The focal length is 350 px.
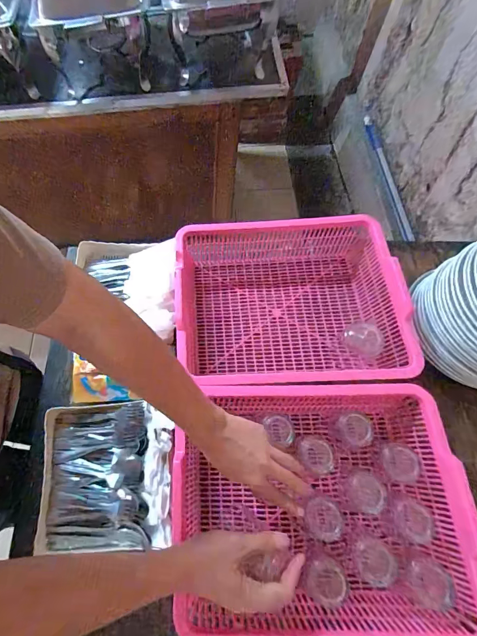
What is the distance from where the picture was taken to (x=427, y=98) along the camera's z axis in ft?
4.399

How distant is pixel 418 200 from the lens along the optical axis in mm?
1448

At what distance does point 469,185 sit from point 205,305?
3.284ft

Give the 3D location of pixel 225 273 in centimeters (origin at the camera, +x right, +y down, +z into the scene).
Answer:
(-3.8, -10.2, 74.2)

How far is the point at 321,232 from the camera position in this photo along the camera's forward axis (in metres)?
0.708

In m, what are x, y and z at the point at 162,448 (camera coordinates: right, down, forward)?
(-0.130, 0.203, 0.557)

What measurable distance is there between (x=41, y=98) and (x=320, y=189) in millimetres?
1321

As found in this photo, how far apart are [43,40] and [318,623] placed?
113.9cm

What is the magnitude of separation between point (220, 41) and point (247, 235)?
52.9cm

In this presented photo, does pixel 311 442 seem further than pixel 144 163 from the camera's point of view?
No

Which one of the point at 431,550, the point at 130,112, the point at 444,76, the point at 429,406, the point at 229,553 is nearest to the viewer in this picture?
the point at 229,553

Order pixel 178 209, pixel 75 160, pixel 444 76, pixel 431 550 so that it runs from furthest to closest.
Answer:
pixel 444 76
pixel 178 209
pixel 75 160
pixel 431 550

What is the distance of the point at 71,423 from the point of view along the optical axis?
582mm

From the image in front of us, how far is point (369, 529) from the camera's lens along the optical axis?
54.6 centimetres

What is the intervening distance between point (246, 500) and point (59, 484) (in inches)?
12.15

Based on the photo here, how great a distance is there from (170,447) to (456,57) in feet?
4.729

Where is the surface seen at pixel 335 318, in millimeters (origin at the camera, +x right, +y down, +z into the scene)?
(170, -5, 705)

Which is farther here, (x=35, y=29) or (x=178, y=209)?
(x=178, y=209)

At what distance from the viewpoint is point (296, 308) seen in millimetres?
723

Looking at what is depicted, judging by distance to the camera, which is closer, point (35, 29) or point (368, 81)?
point (35, 29)

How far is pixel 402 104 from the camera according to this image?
1445mm

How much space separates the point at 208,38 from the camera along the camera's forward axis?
78.4 cm

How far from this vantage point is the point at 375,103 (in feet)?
5.375
